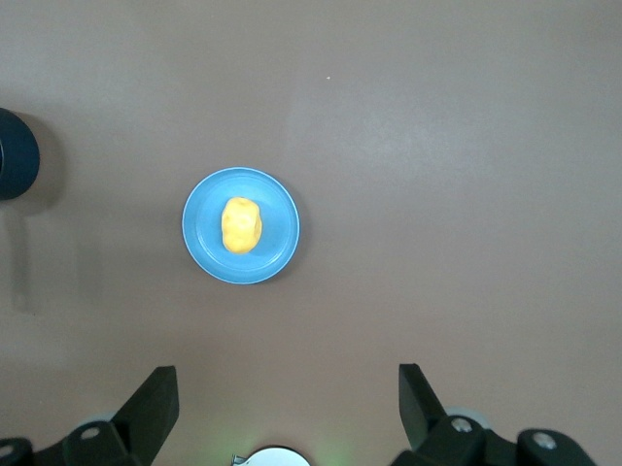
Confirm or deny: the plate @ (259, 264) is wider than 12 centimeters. Yep.
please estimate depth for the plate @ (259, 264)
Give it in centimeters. 65.7 centimeters.
